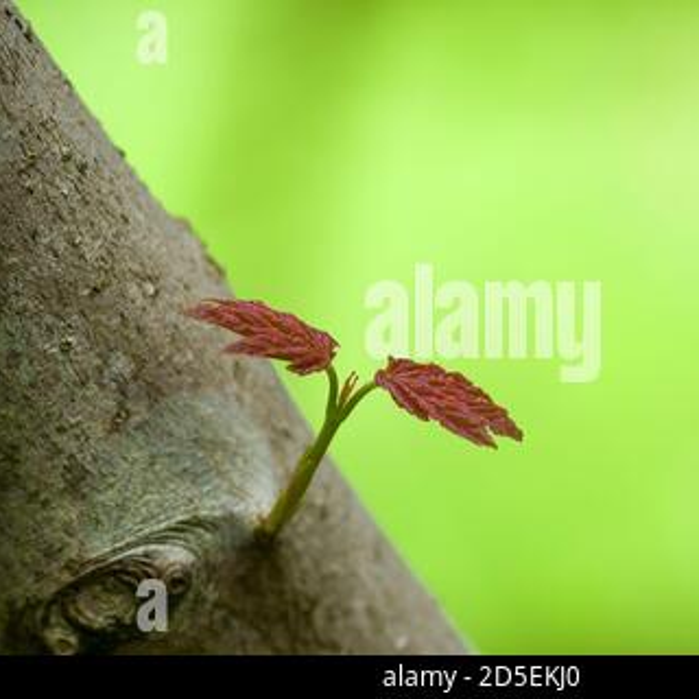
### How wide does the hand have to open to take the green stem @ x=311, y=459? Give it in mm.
3 millimetres.

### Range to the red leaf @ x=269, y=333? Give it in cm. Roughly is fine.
27 centimetres.

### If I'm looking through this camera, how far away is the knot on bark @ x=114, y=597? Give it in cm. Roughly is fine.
26 centimetres.

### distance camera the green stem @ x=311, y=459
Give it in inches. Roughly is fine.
10 inches.

